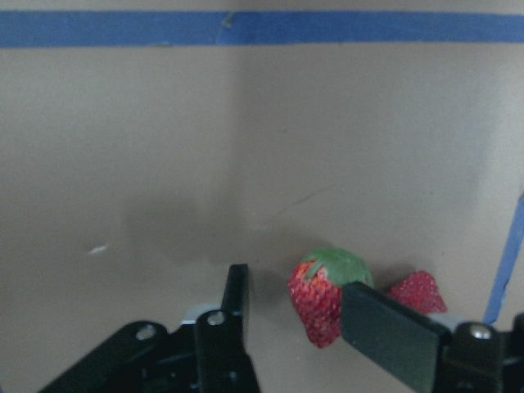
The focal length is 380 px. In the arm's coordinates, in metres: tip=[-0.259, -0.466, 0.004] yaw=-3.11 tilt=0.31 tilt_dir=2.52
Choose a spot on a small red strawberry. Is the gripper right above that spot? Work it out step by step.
Small red strawberry: pixel (326, 269)
Spot straight below the gripper: (296, 288)
Error right in the picture: about 0.008 m
Error up in the picture: about 0.015 m
Picture right, in the arm's axes = (cos(yaw), sin(yaw)) = (cos(-3.11), sin(-3.11)) = (-1.000, -0.032)
Picture up, in the arm's axes = (-sin(yaw), cos(yaw)) = (0.032, -1.000)
Move = error right * picture right + error up * picture up = 0.008 * (-1.000, -0.032) + 0.015 * (0.032, -1.000) = (-0.008, -0.015) m
New position = tip + move = (-0.259, -0.466) + (-0.008, -0.015) = (-0.267, -0.481) m
Distance to move = sqrt((-0.008)^2 + (-0.015)^2) = 0.017 m
Lined up (within 0.02 m)? 0.017 < 0.02, so yes
